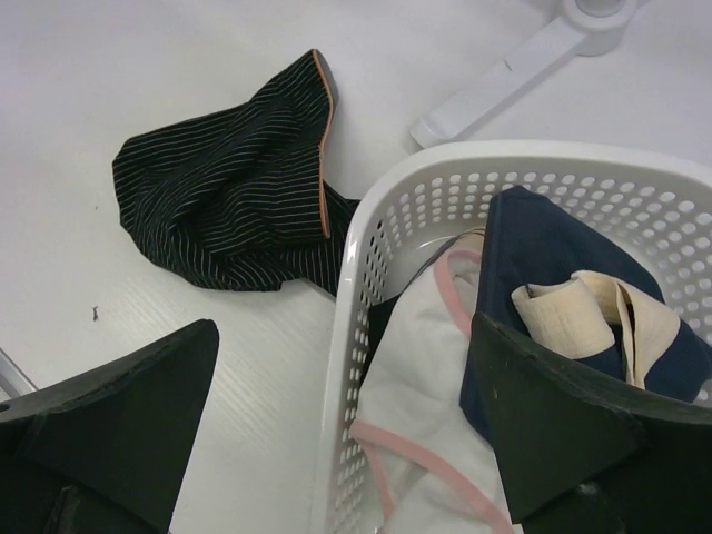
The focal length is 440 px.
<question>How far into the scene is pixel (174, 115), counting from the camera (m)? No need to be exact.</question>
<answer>Approximately 0.39 metres.</answer>
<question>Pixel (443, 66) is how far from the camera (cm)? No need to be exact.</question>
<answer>Approximately 38 centimetres.</answer>
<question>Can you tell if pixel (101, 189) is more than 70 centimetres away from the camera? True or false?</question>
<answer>False.</answer>
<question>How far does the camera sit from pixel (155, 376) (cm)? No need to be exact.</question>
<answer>Approximately 10 centimetres.</answer>
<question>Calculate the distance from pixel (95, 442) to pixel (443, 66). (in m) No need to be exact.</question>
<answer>Approximately 0.38 metres.</answer>
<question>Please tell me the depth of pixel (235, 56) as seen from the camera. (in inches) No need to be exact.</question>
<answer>Approximately 16 inches.</answer>
